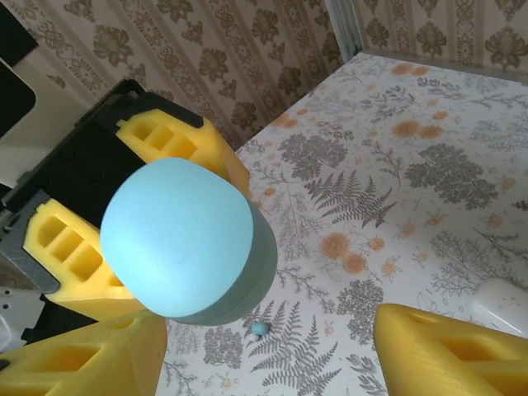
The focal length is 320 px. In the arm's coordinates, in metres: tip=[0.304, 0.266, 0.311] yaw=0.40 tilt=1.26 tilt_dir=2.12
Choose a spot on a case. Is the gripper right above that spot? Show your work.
Case: at (181, 239)
Going straight down, the gripper lands at: (270, 320)
Offset right in the picture ≈ -0.011 m
Offset up in the picture ≈ 0.012 m
Picture right, in the arm's axes = (cos(yaw), sin(yaw)) = (cos(0.40), sin(0.40)) = (0.921, 0.389)
Picture up, in the arm's axes = (-sin(yaw), cos(yaw)) = (-0.389, 0.921)
Move = offset right × picture right + offset up × picture up = -0.011 × (0.921, 0.389) + 0.012 × (-0.389, 0.921) = (-0.015, 0.007) m
Goal = tip + move = (0.304, 0.266) + (-0.015, 0.007) = (0.289, 0.273) m
Distance to move = √((-0.015)² + 0.007²) = 0.017 m
Lined up (within 0.02 m)? 0.017 < 0.02, so yes
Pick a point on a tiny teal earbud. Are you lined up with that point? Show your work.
Tiny teal earbud: at (258, 330)
Going straight down, the gripper lands at: (270, 320)
Offset right in the picture ≈ -0.142 m
Offset up in the picture ≈ 0.133 m (measured in the arm's xy plane; from this camera angle, the point appears below the landing spot)
Picture right, in the arm's axes = (cos(yaw), sin(yaw)) = (cos(0.40), sin(0.40)) = (0.921, 0.389)
Picture up, in the arm's axes = (-sin(yaw), cos(yaw)) = (-0.389, 0.921)
Move = offset right × picture right + offset up × picture up = -0.142 × (0.921, 0.389) + 0.133 × (-0.389, 0.921) = (-0.183, 0.067) m
Goal = tip + move = (0.304, 0.266) + (-0.183, 0.067) = (0.121, 0.333) m
Distance to move = √((-0.183)² + 0.067²) = 0.195 m
Lined up (within 0.02 m)? 0.195 ≥ 0.02, so no
